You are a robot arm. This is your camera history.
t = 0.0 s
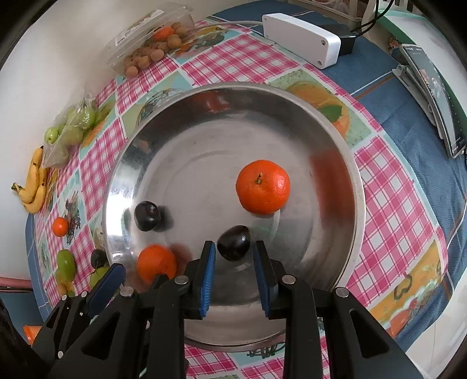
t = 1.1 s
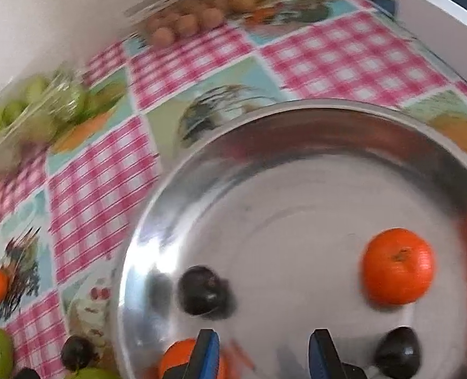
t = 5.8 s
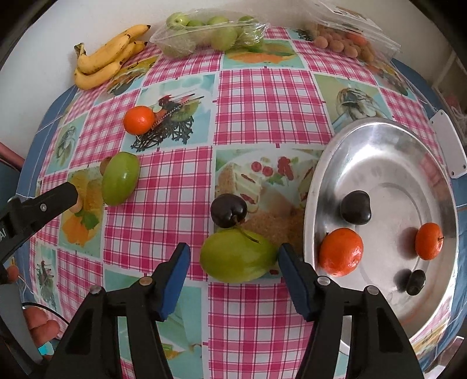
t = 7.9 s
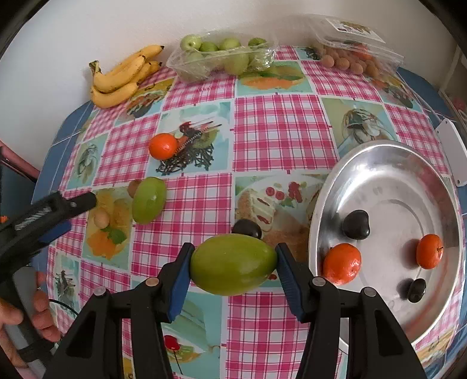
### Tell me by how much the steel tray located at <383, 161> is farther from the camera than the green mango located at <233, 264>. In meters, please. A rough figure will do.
The steel tray located at <383, 161> is 0.06 m farther back.

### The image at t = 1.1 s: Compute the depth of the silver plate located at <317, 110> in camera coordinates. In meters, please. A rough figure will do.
The depth is 0.20 m.

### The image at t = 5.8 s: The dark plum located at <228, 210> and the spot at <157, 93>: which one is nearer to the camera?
Should be the dark plum located at <228, 210>.

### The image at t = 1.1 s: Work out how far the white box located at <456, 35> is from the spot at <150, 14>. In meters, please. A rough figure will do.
~0.27 m

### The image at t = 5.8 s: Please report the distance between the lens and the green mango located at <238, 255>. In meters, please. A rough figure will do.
Estimated at 0.11 m.

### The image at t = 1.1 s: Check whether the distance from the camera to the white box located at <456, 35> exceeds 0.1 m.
Yes.

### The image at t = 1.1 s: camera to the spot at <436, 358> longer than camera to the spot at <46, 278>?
No.

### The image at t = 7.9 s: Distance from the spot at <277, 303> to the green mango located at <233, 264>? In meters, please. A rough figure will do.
0.09 m or so.

